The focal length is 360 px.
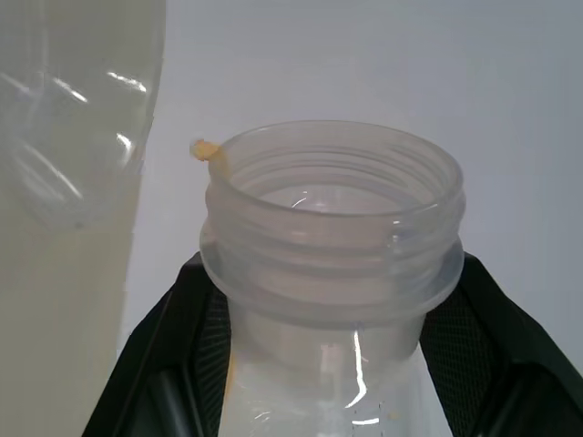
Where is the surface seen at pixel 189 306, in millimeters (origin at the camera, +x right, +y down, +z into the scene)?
(-18, 16, 66)

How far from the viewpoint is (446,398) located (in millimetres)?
73

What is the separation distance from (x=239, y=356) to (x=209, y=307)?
0.025 metres

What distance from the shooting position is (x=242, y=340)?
7.9 centimetres

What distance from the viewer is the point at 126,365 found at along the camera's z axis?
62mm

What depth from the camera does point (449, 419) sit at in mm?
71

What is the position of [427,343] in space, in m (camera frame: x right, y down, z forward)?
(0.031, 0.028, 0.079)

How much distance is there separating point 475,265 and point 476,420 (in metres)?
0.029

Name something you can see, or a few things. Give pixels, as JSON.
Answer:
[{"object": "orange drop", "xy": [202, 149]}]

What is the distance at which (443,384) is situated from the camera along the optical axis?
2.92 inches

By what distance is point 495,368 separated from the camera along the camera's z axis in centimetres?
6.1

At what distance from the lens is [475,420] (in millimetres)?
65

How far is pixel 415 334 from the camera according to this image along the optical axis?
3.12 inches
